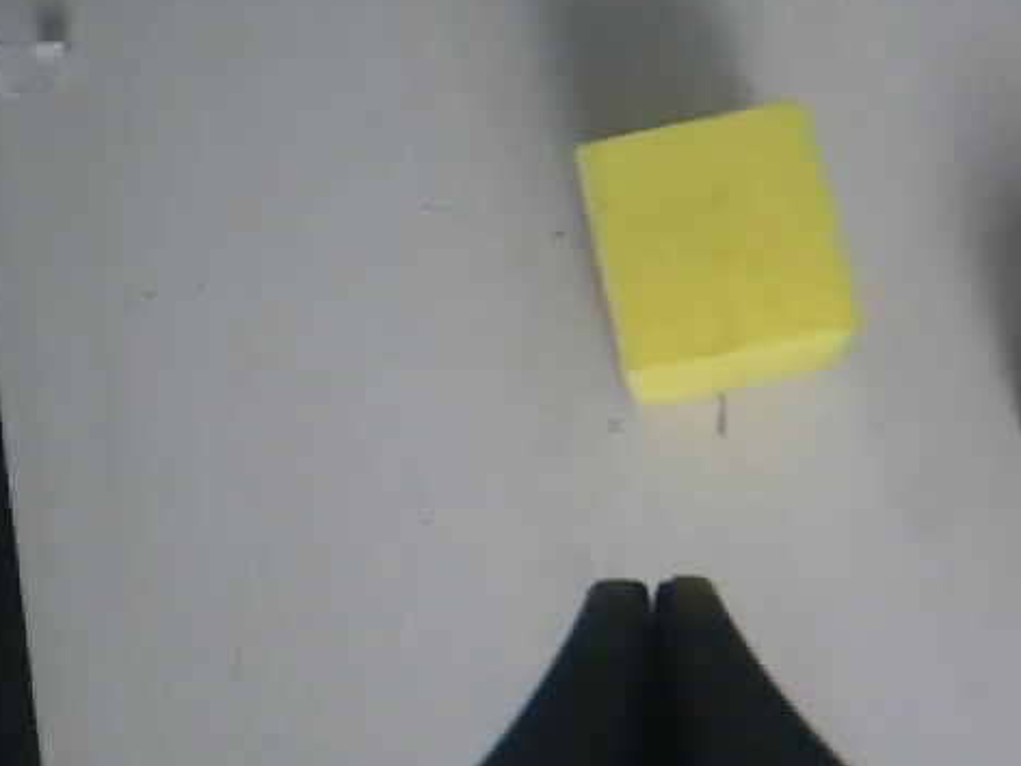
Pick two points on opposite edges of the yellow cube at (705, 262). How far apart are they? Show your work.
True size ≈ 6.0 cm
Edges: (605, 285), (839, 232)
Size in the image = √((839 − 605)² + (285 − 232)²) = 240 px
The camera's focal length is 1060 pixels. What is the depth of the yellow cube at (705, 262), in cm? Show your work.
Depth = focal length × true size / size in the image = 1060 × 6.0 / 240 = 26.5 cm
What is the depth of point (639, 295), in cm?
26.6
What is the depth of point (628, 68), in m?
0.345
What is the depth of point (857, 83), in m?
0.339
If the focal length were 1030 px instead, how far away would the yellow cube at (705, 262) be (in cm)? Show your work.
Depth = focal length × true size / size in the image = 1030 × 6.0 / 240 = 25.8 cm
